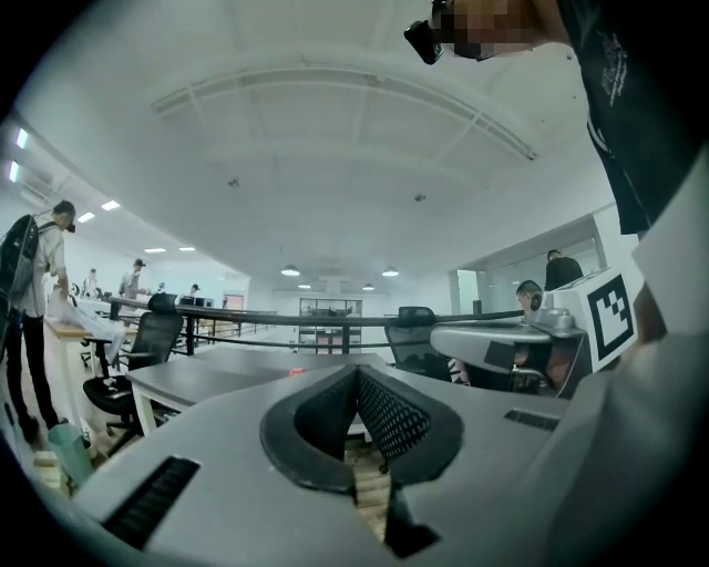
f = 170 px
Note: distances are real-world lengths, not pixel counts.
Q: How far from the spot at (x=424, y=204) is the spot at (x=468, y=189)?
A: I'd say 1.06 meters.
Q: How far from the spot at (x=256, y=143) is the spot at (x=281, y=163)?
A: I'd say 0.58 meters.
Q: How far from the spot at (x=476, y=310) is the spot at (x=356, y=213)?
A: I'd say 3.75 meters.
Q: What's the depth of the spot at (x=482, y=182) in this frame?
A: Looks like 2.72 meters.
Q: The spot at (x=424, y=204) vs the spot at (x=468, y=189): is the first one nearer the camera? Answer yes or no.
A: No.
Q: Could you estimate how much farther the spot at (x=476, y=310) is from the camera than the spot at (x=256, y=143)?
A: The gap is 1.27 meters.
